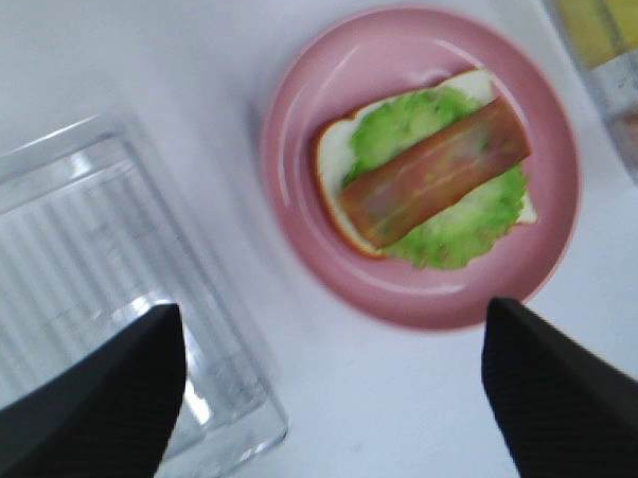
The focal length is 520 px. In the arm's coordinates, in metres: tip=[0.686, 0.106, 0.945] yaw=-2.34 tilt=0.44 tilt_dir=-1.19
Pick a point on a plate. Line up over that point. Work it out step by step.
Plate: pixel (380, 53)
Going straight down, the gripper lands at: (260, 262)
Error right in the picture ≈ 0.075 m
Error up in the picture ≈ 0.137 m
Picture right, in the arm's axes = (cos(yaw), sin(yaw)) = (cos(-2.34), sin(-2.34)) = (-0.696, -0.718)
Picture up, in the arm's axes = (-sin(yaw), cos(yaw)) = (0.718, -0.696)
Move = error right * picture right + error up * picture up = 0.075 * (-0.696, -0.718) + 0.137 * (0.718, -0.696) = (0.046, -0.149) m
Goal = tip + move = (0.686, 0.106) + (0.046, -0.149) = (0.732, -0.043) m
Distance to move = sqrt(0.046^2 + (-0.149)^2) = 0.156 m
Lined up before the move (within 0.02 m)? 0.156 >= 0.02, so no
